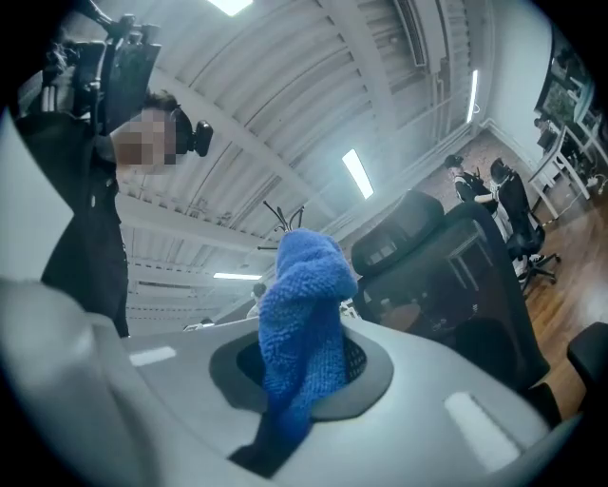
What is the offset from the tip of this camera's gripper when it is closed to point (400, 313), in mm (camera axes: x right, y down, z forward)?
(298, 165, 258)

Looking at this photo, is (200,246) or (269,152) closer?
(269,152)

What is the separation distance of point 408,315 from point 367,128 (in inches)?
98.66

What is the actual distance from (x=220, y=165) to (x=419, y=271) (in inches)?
82.77

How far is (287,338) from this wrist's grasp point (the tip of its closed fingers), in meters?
0.044

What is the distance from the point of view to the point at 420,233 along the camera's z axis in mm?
352

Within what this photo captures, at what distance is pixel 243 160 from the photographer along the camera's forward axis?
1601 mm

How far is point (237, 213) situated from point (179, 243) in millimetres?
1309

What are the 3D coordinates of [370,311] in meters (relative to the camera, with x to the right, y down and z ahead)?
(0.230, 0.247, 0.456)

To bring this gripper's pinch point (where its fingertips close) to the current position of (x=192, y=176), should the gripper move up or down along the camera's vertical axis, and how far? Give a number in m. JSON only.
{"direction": "up", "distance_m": 0.890}

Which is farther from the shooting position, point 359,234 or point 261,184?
point 359,234

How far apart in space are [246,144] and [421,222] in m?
1.711

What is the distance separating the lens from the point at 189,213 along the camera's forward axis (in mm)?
1832

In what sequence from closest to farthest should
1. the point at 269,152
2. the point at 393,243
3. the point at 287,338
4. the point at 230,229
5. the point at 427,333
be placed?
the point at 287,338 → the point at 427,333 → the point at 393,243 → the point at 269,152 → the point at 230,229

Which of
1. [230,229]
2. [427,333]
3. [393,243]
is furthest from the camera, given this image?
[230,229]

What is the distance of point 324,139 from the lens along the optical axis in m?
1.764

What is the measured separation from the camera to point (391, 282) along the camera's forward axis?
0.419 meters

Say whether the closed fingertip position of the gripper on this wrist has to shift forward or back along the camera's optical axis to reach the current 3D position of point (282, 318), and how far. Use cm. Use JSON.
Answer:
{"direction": "back", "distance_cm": 4.0}

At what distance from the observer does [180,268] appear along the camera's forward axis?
2.667 metres

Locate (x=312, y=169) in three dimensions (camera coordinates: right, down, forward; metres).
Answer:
(0.106, -1.150, 2.130)

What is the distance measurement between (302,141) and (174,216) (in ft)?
6.854

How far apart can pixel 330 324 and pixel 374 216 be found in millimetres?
3361

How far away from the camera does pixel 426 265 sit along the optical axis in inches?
13.13

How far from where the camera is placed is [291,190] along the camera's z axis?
7.520ft

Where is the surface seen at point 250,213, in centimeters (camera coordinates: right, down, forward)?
(-95.1, -49.4, 235.6)

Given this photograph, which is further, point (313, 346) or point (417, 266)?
point (417, 266)

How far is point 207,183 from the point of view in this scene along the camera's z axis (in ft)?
5.325
